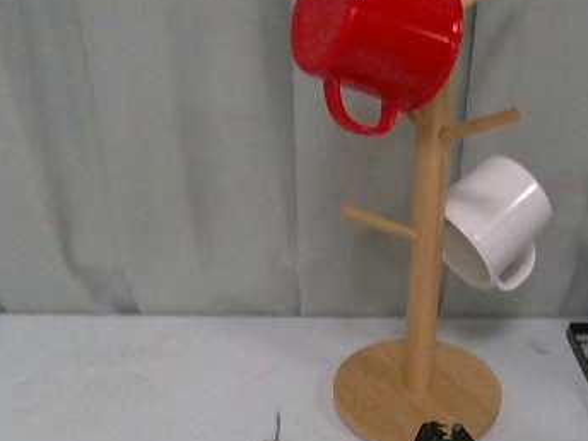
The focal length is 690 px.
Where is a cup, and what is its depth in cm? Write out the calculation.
Position in the image: (376, 28)
Edges: (292, 21), (450, 71)
Size in pixels = sqrt((450 - 292)**2 + (71 - 21)**2) = 166 px
Real size ~ 8.9 cm
Distance = focal length * real size / size in pixels = 690 * 8.9 / 166 = 37.0 cm
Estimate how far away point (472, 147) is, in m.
0.506
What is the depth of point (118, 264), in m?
0.575
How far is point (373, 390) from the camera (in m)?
0.508
